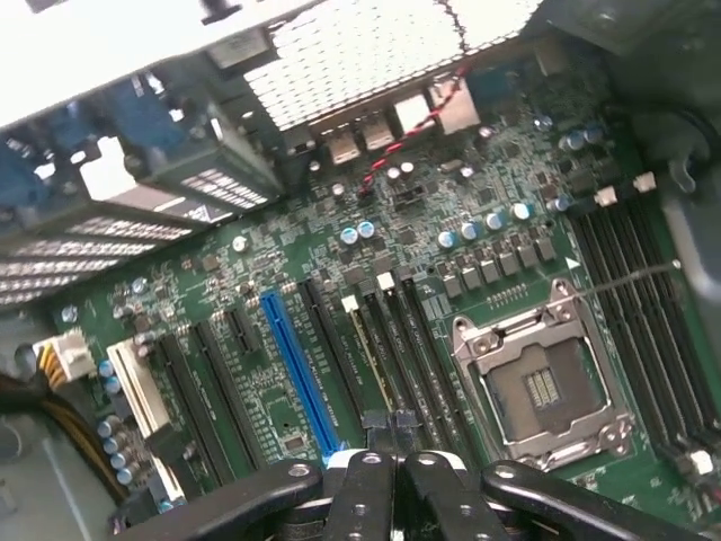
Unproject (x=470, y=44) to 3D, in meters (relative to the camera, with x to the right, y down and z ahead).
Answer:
(0.046, -0.097, 0.183)

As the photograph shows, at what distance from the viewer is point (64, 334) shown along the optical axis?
0.753ft

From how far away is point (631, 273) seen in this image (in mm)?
232

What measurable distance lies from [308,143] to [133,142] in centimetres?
10.1

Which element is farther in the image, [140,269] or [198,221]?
[140,269]

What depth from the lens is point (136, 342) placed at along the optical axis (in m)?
0.228

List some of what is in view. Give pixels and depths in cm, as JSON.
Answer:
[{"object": "pale strip", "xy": [372, 361], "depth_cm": 23.6}, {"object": "socket", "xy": [541, 389], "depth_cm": 23.7}]

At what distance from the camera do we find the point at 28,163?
11.9cm

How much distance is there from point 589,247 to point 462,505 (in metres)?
0.186

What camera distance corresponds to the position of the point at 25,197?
120 mm

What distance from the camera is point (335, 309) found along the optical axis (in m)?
0.236

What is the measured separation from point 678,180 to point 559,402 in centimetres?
12.6

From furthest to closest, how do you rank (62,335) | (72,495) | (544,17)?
1. (62,335)
2. (72,495)
3. (544,17)

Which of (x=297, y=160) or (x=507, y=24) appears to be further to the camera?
(x=297, y=160)

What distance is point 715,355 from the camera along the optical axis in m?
0.233

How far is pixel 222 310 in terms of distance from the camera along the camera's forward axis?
0.238 metres

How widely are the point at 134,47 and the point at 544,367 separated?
227 millimetres

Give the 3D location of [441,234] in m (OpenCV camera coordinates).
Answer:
(0.042, -0.021, 0.226)
